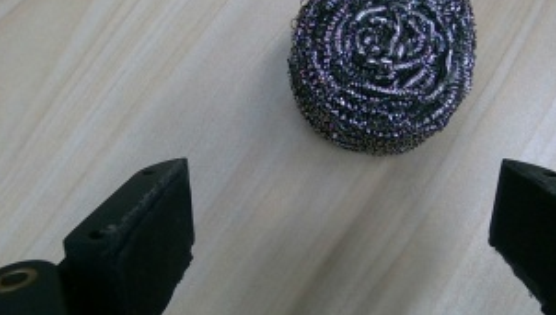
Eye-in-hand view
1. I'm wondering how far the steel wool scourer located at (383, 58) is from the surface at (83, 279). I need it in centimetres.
8.9 cm
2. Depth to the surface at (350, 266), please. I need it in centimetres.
13.9 cm
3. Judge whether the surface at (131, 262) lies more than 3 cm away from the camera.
yes
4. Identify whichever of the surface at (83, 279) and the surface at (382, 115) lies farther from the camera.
the surface at (382, 115)
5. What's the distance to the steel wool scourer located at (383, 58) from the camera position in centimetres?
11.0 cm
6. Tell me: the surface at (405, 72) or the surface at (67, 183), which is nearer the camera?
the surface at (405, 72)
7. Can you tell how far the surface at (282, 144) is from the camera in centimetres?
14.9 cm
